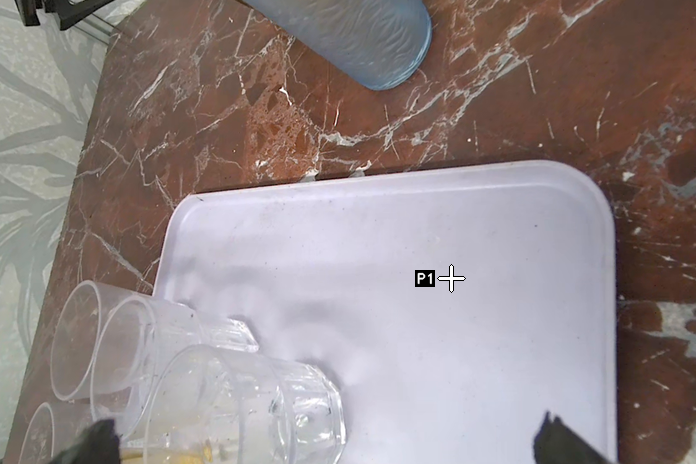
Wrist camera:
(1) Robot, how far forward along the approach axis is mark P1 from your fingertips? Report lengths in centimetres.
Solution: 13.1cm
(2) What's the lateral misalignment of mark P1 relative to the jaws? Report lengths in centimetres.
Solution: 7.5cm to the right
